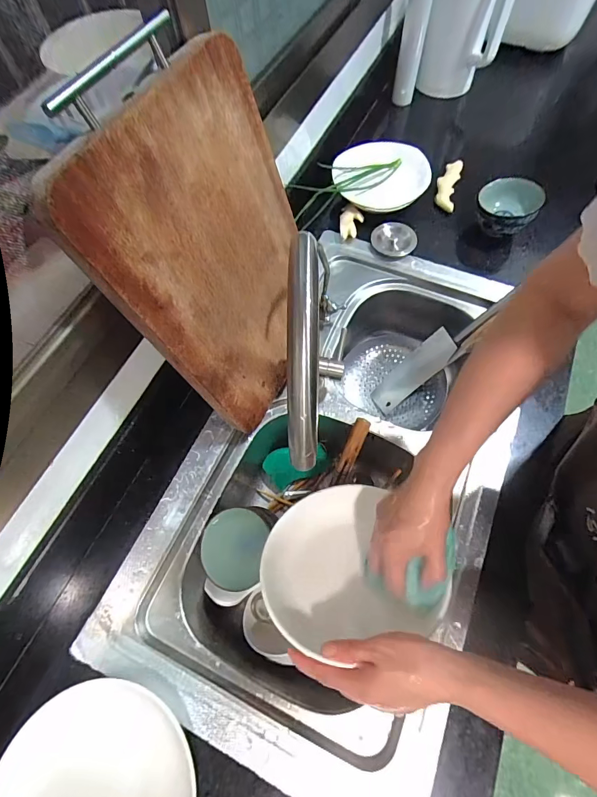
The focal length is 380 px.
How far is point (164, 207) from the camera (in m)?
0.45
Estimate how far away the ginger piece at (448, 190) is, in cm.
77.3
